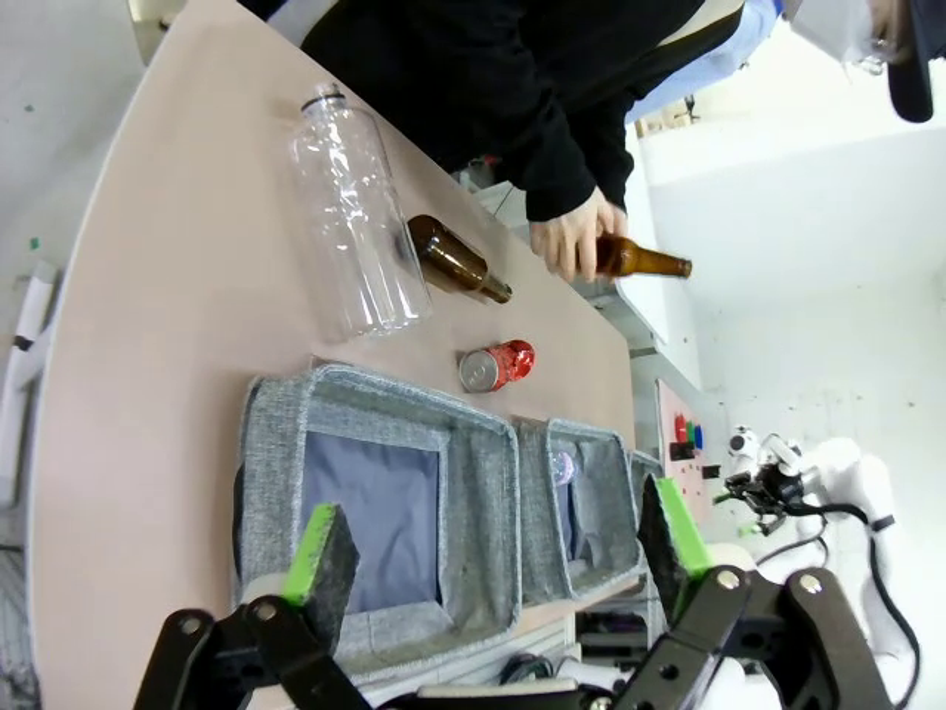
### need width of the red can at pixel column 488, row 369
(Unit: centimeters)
Approx. 4.6cm.

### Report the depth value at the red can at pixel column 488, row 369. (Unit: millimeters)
Approx. 614mm.

